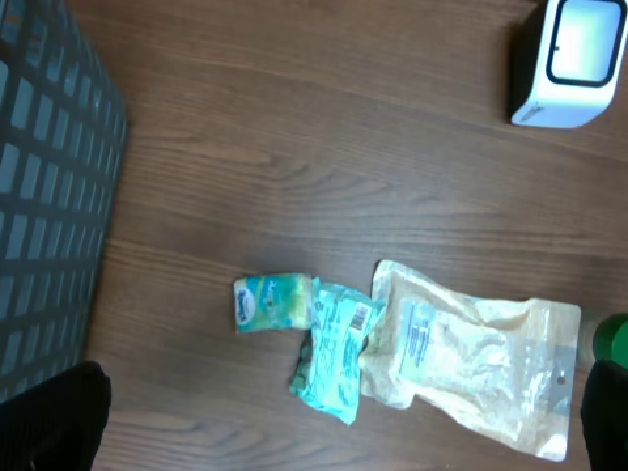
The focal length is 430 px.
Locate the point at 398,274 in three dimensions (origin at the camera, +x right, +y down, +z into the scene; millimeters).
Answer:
(90, 41, 447)

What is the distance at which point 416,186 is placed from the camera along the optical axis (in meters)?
0.462

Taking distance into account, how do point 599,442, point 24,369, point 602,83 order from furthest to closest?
point 602,83 > point 24,369 > point 599,442

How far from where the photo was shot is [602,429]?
88 millimetres

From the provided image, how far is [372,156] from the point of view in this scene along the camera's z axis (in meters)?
0.461

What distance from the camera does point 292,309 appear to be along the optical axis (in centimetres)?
41.9

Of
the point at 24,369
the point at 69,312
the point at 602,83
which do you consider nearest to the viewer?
the point at 24,369

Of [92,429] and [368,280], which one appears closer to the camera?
[92,429]

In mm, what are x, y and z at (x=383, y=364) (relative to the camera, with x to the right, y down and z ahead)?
(69, 126, 413)

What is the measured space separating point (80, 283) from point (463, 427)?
0.410m

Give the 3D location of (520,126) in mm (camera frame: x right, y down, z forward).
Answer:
(235, -125, 473)

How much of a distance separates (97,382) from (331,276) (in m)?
0.362

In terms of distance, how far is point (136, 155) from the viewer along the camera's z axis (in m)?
0.447

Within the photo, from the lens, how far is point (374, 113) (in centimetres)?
46.4

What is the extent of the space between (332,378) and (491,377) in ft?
0.533

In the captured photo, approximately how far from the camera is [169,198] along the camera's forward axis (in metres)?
0.446

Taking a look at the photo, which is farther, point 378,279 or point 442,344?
point 378,279

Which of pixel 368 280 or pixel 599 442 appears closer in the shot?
pixel 599 442

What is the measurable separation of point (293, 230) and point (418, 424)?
0.805 ft

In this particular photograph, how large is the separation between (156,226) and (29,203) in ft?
0.549

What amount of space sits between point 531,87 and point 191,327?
42.4 centimetres

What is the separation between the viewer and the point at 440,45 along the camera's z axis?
47.4cm

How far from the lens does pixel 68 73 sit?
29.7 centimetres
